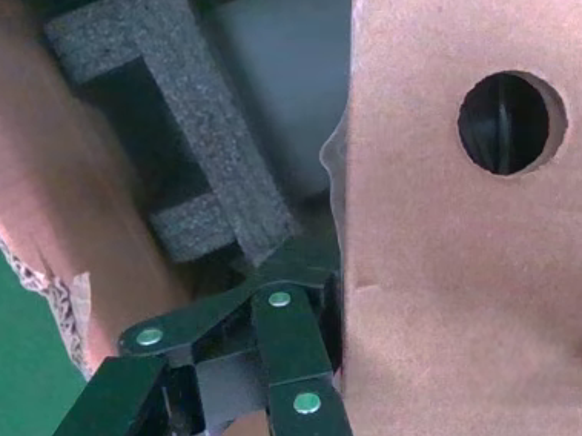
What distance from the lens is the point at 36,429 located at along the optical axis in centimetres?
65.7

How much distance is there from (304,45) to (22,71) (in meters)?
0.218

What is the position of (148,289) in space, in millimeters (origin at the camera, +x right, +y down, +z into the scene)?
(-83, 43, 432)

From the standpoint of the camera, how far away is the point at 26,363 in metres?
0.639

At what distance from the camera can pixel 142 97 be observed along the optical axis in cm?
54.5

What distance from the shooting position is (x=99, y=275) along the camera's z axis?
0.381 metres

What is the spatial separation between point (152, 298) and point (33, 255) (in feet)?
0.375

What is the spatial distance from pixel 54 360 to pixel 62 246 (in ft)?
1.031

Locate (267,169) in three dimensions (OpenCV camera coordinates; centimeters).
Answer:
(-1.3, -3.3, 46.5)

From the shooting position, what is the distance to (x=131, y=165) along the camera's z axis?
514mm

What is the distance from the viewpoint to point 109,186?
454mm

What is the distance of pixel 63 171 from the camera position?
1.311 ft

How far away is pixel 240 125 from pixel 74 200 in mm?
114

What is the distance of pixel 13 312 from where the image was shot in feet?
2.055

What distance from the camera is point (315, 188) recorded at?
577mm

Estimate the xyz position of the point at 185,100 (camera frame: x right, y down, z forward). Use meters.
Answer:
(-0.065, -0.076, 0.453)

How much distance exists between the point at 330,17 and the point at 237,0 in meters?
0.073
